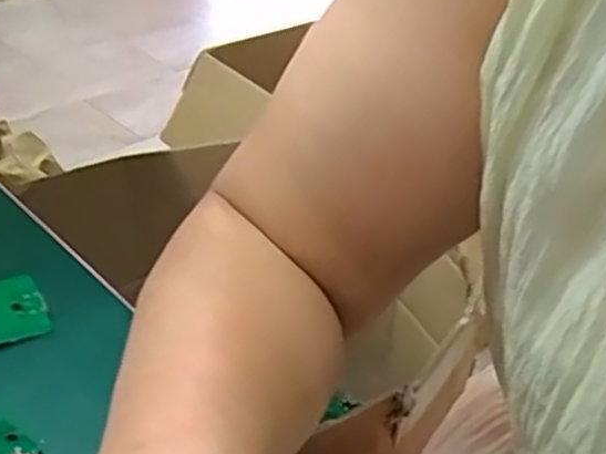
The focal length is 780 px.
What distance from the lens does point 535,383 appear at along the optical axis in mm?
217

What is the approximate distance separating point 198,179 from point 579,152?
720 millimetres

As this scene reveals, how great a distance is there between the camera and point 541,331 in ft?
0.70

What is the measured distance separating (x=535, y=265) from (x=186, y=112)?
4.502ft

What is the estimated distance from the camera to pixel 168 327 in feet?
0.81

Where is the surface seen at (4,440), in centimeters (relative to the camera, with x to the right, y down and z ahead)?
(-11.1, 8.0, 29.1)

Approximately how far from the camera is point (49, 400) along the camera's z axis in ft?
1.03

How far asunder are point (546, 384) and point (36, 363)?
0.22 m

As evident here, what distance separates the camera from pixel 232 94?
1.53 metres

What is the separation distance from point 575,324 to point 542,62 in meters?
0.07

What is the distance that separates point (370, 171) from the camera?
24.3cm

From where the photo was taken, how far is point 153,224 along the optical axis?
864 mm

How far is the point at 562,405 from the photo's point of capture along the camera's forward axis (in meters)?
0.21

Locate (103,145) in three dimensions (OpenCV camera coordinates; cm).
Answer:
(-51.5, -20.7, 207.5)

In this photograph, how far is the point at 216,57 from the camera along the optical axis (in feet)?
4.99

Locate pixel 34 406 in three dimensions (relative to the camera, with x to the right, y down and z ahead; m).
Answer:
(-0.106, 0.072, 0.310)
